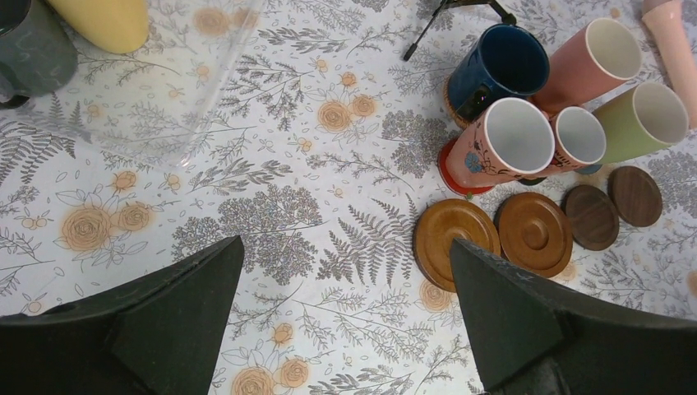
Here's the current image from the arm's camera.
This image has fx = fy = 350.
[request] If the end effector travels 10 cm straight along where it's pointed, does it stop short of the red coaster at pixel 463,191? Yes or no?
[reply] yes
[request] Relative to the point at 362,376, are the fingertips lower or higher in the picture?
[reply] higher
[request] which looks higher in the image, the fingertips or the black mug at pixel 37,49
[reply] the black mug at pixel 37,49
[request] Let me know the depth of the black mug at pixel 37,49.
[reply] about 30.6 cm
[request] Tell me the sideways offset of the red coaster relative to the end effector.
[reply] right by 14.1 cm
